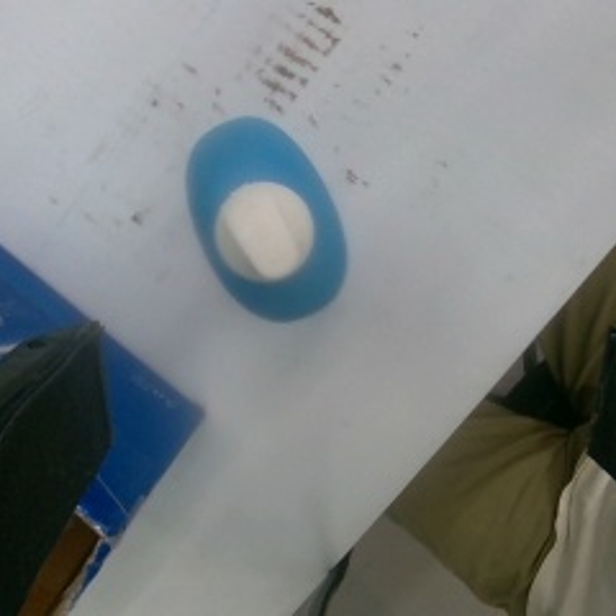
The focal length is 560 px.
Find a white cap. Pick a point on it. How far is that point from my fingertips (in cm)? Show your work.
Where the fingertips would meet: pixel (340, 345), depth ≈ 11.4 cm
White cap: pixel (263, 216), depth ≈ 17.7 cm
Ahead = object depth - fingertip depth = 17.7 - 11.4 = 6.3 cm
Right of the fingertips ≈ -1.9 cm
Down from the fingertips ≈ -3.7 cm
Distance = sqrt(ahead^2 + right^2 + down^2) = sqrt(6.3^2 + (-1.9)^2 + (-3.7)^2) = 7.5 cm
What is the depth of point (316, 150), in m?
0.365
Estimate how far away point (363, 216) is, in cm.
36.9
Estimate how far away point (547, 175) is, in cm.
36.2
